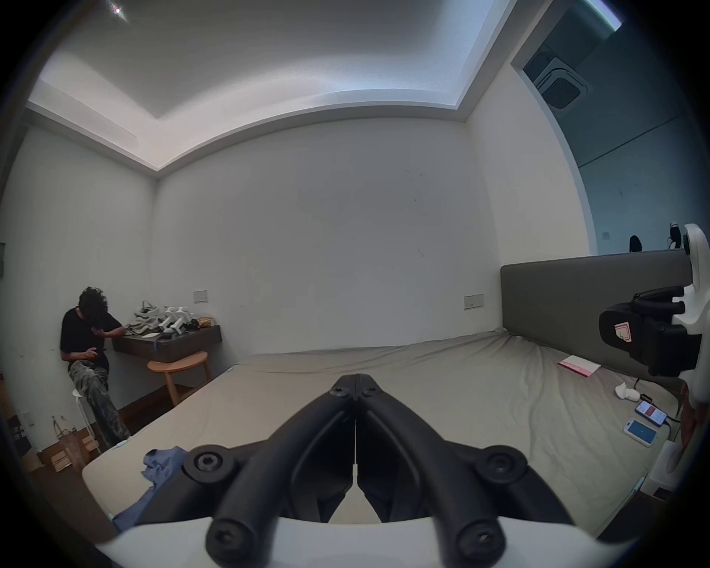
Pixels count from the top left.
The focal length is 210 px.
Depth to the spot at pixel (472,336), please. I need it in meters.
1.39 meters
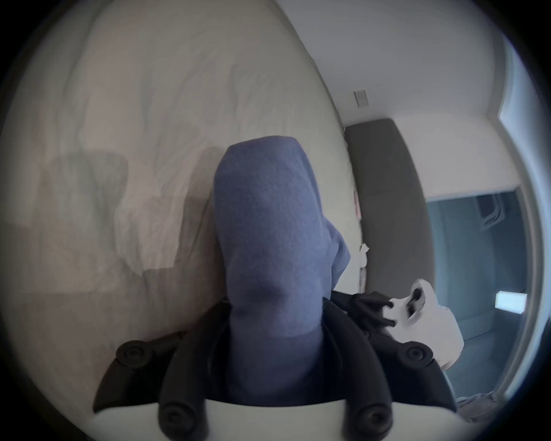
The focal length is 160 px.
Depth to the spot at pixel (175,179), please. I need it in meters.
0.08 meters
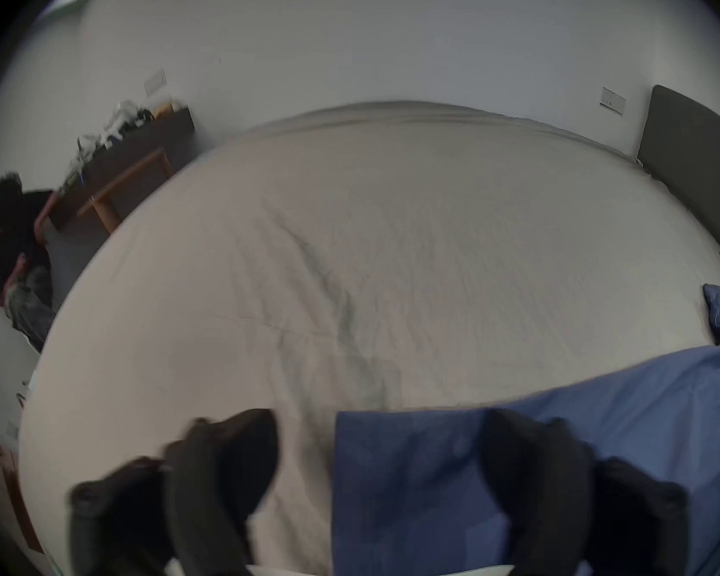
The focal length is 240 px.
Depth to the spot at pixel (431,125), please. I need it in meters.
0.54 meters
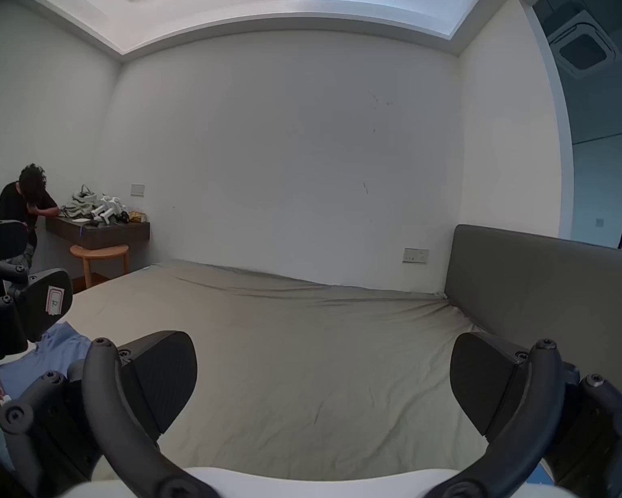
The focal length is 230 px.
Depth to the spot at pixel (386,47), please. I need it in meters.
1.18 meters
